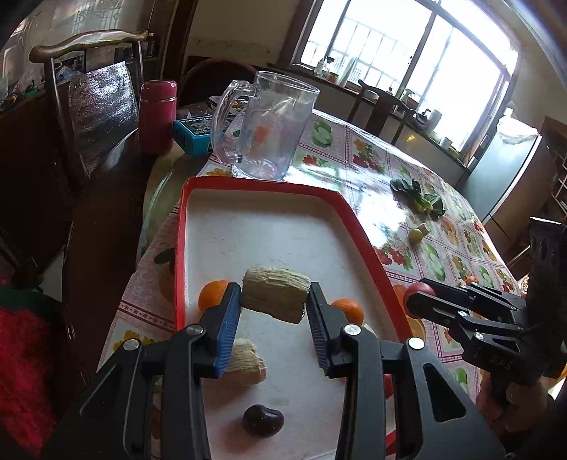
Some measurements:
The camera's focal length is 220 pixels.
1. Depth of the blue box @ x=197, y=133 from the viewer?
The blue box @ x=197, y=133 is at a depth of 292 millimeters.
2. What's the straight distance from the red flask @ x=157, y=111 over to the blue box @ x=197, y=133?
The segment joining the red flask @ x=157, y=111 and the blue box @ x=197, y=133 has a length of 90 millimeters.
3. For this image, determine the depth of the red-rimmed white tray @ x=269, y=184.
The red-rimmed white tray @ x=269, y=184 has a depth from the camera of 263 millimeters.
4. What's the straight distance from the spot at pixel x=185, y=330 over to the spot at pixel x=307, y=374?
The spot at pixel x=185, y=330 and the spot at pixel x=307, y=374 sit about 125 millimeters from each other.
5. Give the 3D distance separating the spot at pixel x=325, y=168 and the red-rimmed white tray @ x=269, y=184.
From the spot at pixel x=325, y=168 to the red-rimmed white tray @ x=269, y=184 it is 171 millimeters.
